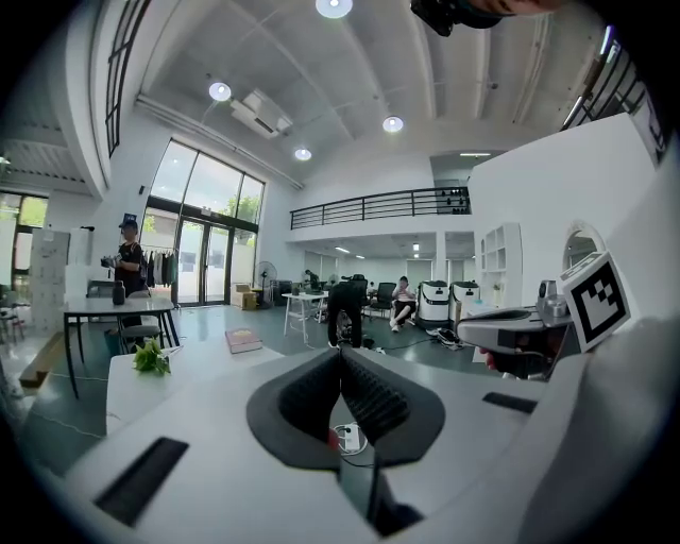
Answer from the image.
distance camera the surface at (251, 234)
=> 502 cm
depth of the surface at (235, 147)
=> 362 cm
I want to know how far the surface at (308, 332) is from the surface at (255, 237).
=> 390 cm
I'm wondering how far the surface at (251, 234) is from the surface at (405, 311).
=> 516 cm
